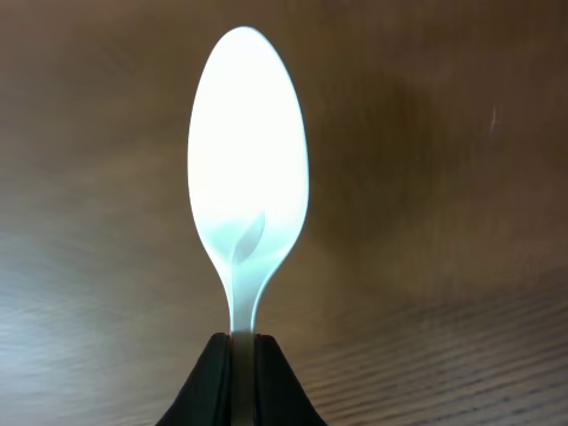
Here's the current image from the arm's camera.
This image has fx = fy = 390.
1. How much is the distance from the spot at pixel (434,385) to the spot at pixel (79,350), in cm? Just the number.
12.6
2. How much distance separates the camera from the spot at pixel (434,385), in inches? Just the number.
5.1
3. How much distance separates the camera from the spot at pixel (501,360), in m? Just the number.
0.129
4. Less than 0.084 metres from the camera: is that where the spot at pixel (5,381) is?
Nope
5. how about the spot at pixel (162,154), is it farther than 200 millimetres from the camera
Nope
